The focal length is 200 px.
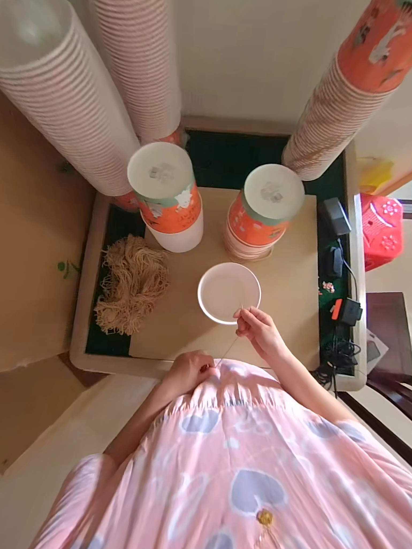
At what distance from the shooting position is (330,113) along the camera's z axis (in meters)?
0.505

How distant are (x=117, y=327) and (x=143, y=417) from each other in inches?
12.23

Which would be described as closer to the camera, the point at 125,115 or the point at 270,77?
the point at 125,115

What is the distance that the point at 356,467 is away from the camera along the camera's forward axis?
0.740 feet

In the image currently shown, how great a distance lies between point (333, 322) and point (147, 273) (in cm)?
59.2

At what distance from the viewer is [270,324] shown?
0.387 metres

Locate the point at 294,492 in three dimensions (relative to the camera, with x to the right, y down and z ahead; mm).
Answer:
(91, 225, 205)

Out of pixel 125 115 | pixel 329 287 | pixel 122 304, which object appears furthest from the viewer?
pixel 329 287

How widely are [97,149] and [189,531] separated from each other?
0.603m

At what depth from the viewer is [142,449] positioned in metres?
0.262

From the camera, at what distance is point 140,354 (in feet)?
2.008

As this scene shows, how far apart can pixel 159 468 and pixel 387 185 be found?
144.0 cm

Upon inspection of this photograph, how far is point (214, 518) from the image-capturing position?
187 millimetres

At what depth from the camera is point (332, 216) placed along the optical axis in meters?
0.657

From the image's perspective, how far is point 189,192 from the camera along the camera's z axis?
0.411 m

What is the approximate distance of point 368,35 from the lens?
1.251 feet

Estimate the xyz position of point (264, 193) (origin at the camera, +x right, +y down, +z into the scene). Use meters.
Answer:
(0.128, -0.178, 0.436)

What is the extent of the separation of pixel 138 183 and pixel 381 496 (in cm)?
54.0

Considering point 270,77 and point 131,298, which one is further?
point 270,77

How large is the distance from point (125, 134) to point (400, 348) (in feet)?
4.539

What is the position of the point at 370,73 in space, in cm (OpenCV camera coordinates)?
(33.5, -41.1, 40.5)

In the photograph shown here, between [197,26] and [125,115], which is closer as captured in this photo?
[125,115]

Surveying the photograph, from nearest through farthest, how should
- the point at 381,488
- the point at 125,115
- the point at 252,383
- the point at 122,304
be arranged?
the point at 381,488 < the point at 252,383 < the point at 125,115 < the point at 122,304
